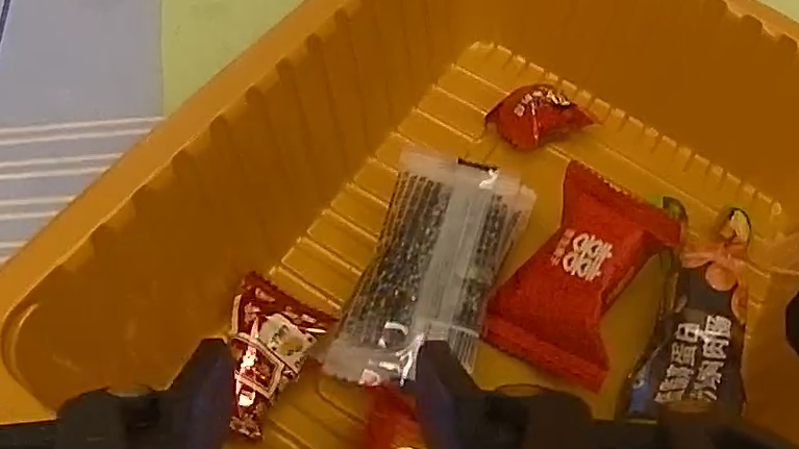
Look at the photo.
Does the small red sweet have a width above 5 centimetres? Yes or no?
No

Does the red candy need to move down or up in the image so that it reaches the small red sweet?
Up

